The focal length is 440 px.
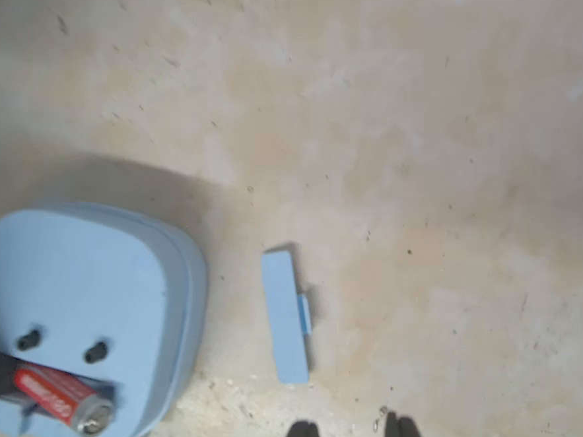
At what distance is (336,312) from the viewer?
0.697 feet

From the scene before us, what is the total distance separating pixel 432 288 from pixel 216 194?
0.365ft

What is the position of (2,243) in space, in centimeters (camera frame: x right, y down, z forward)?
(-11.8, 0.8, 20.5)

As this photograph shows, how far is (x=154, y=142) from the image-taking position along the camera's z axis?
23.0 centimetres

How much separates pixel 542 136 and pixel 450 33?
62mm

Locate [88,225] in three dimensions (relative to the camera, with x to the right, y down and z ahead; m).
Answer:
(-0.081, 0.002, 0.196)

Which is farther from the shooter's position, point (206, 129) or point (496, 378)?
point (206, 129)

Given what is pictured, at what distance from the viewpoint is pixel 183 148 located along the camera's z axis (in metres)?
0.227

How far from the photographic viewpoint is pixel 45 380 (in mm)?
196

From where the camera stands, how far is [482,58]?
0.627 feet

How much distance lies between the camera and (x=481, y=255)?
196mm

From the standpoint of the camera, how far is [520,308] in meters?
0.193

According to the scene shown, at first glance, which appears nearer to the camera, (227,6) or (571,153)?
(571,153)

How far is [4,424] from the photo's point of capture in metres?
0.206

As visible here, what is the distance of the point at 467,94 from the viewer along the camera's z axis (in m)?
0.194

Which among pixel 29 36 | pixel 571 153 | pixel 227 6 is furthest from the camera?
pixel 29 36

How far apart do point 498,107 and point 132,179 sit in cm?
18.1

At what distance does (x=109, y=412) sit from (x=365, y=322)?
0.360ft

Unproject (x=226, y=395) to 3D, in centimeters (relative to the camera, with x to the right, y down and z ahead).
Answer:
(-2.9, 7.7, 22.7)

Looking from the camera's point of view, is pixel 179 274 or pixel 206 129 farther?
pixel 206 129

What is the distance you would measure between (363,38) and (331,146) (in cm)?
5.1

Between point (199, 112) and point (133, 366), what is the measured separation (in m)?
0.109

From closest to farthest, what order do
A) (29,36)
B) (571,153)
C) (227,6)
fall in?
(571,153), (227,6), (29,36)
